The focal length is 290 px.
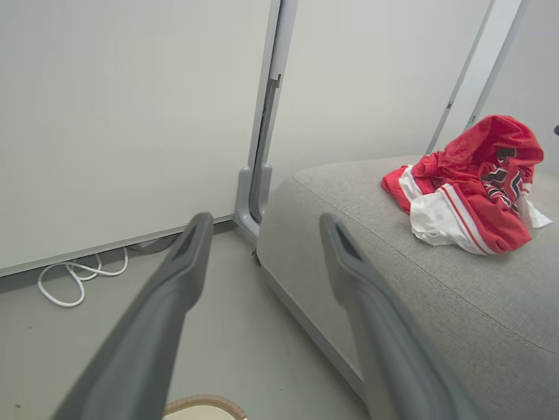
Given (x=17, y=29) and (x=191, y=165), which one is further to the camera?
(x=191, y=165)

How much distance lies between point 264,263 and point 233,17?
0.56 m

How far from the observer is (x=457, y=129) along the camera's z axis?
1459 mm

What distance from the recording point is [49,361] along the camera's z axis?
0.50 meters

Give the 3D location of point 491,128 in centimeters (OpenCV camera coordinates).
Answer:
(31.0, -11.9, 40.5)

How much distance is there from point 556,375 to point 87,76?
0.80 metres

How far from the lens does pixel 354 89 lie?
0.95 m

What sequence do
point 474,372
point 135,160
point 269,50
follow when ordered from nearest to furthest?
point 474,372 < point 135,160 < point 269,50

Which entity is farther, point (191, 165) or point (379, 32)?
point (379, 32)

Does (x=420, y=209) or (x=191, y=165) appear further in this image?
(x=191, y=165)

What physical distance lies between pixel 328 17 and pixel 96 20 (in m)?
0.56

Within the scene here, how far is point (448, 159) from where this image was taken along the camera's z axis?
42.9 cm

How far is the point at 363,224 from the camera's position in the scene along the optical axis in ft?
1.52

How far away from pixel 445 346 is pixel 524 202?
23.1 centimetres

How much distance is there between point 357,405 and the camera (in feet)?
1.78

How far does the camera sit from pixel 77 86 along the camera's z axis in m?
0.50

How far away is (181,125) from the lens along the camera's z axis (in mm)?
656

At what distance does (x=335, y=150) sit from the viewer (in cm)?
106.0

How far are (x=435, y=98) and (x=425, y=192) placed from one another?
1.11 m

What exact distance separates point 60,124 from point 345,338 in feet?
2.11

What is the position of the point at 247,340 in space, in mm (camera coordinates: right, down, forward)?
(-69, 286, 622)

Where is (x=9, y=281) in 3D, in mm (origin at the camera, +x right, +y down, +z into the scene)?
(-628, 167, 627)

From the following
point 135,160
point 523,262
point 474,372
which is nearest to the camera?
point 474,372
